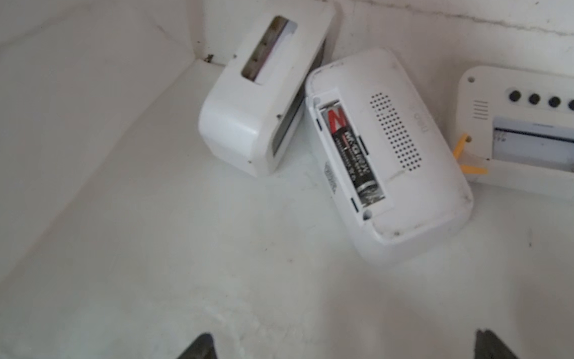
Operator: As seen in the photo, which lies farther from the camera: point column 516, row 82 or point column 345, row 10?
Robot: It would be point column 345, row 10.
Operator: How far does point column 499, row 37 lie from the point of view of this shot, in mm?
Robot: Point column 499, row 37 sits about 173mm away.
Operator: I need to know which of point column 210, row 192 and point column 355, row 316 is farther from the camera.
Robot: The farther one is point column 210, row 192.
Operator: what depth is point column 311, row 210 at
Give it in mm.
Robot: About 180mm.
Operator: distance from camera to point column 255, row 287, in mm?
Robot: It's about 161mm away.
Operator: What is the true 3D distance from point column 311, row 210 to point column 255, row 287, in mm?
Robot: Roughly 45mm.
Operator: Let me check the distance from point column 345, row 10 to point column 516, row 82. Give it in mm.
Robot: About 104mm, straight-line.
